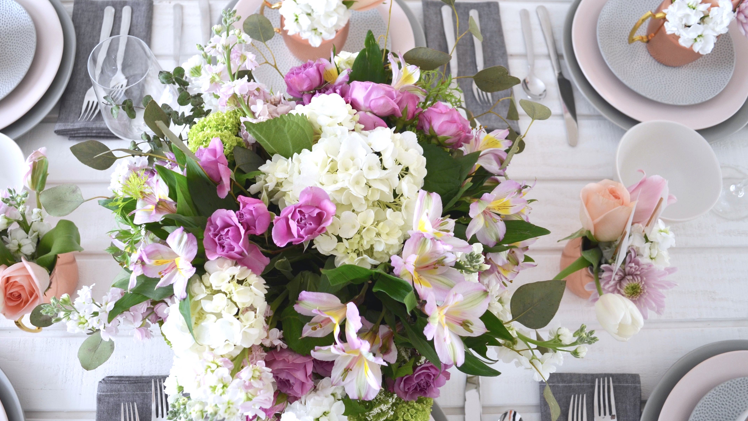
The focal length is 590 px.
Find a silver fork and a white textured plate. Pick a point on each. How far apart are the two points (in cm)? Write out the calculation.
Silver fork: pixel (90, 93), depth ≈ 85.7 cm
White textured plate: pixel (651, 70), depth ≈ 87.8 cm
Gap in the image plane ≈ 83.4 cm
Depth gap = 87.8 - 85.7 = 2.1 cm
Total distance = sqrt(gap in the image plane^2 + depth gap^2) = sqrt(83.4^2 + 2.1^2) = 83.4 cm
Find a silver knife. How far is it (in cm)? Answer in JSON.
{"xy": [560, 78], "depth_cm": 90.3}
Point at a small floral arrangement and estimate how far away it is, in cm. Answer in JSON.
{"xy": [7, 254], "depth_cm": 65.4}
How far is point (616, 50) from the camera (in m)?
0.888
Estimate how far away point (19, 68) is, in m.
0.860
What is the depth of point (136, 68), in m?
0.736
